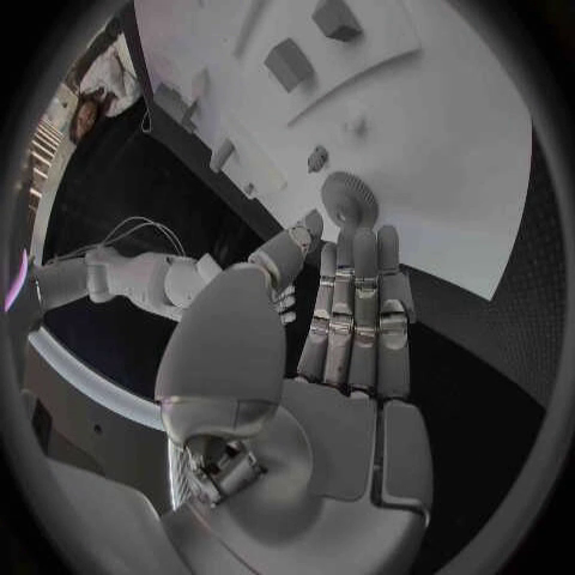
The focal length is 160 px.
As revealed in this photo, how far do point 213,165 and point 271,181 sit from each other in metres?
0.079

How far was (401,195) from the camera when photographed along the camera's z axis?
10.0 centimetres

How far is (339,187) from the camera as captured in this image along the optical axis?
128 millimetres

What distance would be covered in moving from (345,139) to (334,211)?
0.060 meters

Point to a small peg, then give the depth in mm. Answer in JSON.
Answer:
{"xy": [318, 159], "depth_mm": 118}

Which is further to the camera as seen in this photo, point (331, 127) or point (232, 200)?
point (232, 200)

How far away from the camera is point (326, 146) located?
112mm

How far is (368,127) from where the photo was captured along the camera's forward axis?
76mm

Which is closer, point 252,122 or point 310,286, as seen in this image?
point 252,122

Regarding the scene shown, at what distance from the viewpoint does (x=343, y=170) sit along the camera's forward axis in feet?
0.400

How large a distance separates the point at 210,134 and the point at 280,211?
0.561ft

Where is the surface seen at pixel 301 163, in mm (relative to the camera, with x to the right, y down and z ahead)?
(12, -103, 148)

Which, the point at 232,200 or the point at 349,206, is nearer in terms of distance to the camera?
the point at 349,206

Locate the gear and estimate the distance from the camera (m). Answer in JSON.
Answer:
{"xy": [349, 198], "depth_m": 0.128}

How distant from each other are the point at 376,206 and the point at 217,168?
18.5cm

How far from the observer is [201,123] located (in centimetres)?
17.8

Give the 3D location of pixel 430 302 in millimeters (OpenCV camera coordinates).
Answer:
(200, 16, 177)

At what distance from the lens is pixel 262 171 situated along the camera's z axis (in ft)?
0.648

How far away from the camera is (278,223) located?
1.273 feet
